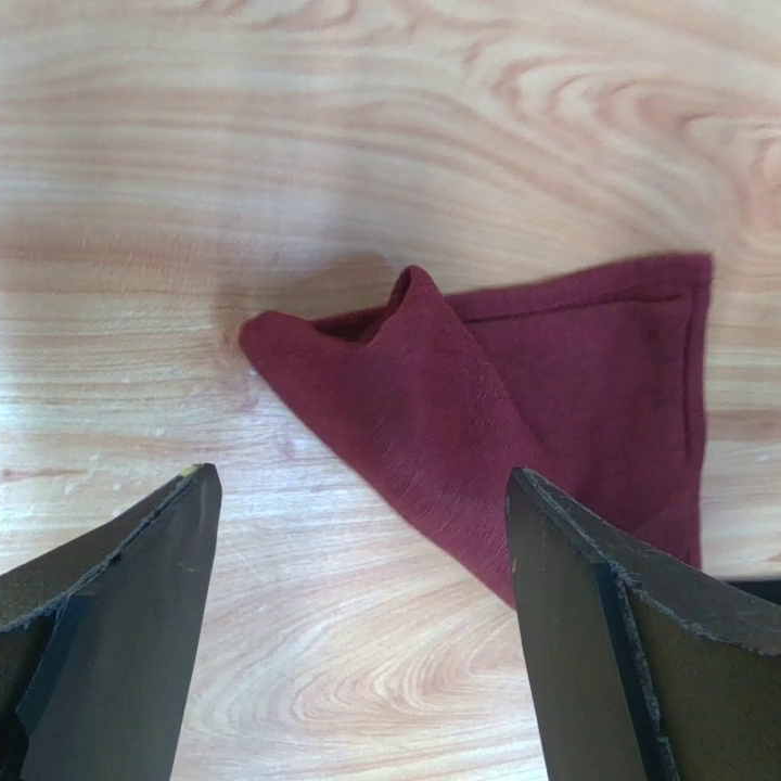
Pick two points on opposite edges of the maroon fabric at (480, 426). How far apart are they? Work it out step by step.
Real size ≈ 10.5 cm
Opposite edges: (475, 292), (487, 585)
Size in the image = √((487 − 475)² + (585 − 292)²) = 293 px
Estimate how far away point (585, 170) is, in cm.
23.0
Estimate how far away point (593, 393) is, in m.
0.256
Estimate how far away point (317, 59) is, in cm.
18.7
